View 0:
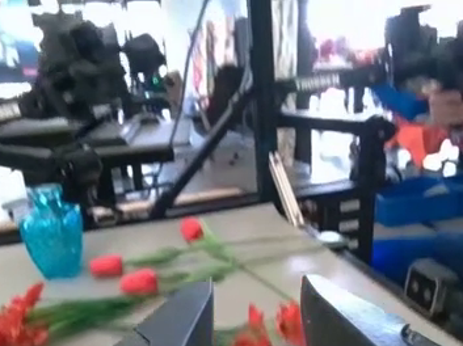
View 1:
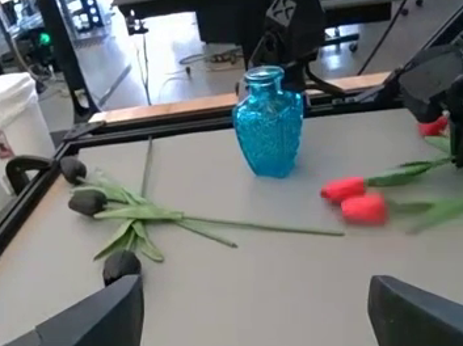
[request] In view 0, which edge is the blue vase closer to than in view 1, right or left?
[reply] Left.
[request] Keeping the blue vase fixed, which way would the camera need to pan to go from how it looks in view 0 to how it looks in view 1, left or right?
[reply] Left.
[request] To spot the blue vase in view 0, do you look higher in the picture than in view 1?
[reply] No.
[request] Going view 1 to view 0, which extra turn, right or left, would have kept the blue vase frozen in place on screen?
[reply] Left.
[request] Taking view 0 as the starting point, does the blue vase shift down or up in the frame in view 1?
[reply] Up.
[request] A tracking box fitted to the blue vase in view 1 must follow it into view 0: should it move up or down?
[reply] Down.
